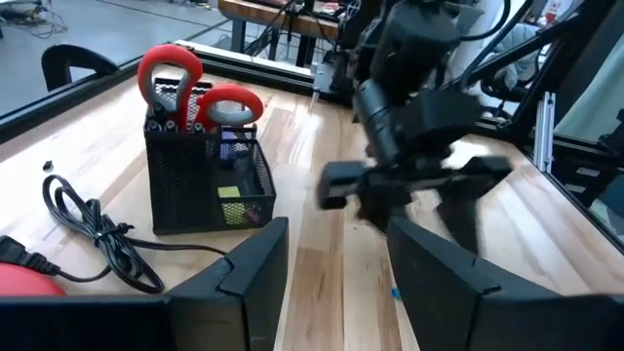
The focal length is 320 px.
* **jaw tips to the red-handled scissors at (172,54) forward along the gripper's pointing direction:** 10.4 centimetres
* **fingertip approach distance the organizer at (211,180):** 14.3 centimetres
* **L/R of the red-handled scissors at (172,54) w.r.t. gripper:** left
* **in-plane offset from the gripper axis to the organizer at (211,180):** left by 9.4 centimetres, down by 3.4 centimetres
